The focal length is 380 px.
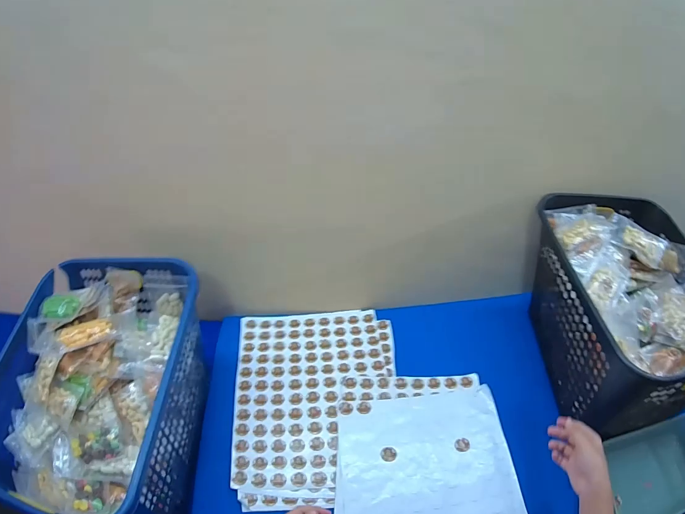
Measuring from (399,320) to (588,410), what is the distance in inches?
21.43

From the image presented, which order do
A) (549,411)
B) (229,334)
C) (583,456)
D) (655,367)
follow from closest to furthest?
(583,456)
(655,367)
(549,411)
(229,334)

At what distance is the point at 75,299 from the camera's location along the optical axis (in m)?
0.649

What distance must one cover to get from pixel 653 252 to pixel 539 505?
24.92 inches

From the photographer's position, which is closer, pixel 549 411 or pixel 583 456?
pixel 583 456

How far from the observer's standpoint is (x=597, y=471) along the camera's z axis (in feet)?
1.124

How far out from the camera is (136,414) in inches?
22.79

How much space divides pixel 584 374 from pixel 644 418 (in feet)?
0.619

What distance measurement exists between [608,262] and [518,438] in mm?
441

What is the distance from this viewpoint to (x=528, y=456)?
0.656 m

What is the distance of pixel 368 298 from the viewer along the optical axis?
1006mm

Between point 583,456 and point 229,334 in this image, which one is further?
point 229,334

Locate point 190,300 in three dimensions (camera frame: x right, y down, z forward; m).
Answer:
(-0.284, 0.083, 0.664)

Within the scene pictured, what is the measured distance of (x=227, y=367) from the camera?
33.74 inches

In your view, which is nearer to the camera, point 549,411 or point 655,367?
point 655,367

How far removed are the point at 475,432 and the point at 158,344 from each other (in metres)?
0.683

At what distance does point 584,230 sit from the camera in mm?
746

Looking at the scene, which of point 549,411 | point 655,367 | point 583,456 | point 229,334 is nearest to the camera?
point 583,456

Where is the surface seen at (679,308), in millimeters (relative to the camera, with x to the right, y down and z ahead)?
(740, 124, 580)

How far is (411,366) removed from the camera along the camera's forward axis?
86.3 cm

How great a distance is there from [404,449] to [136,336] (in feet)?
1.928

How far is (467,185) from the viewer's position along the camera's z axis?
2.699 feet

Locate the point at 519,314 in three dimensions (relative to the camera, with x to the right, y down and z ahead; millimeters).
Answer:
(494, 164, 970)
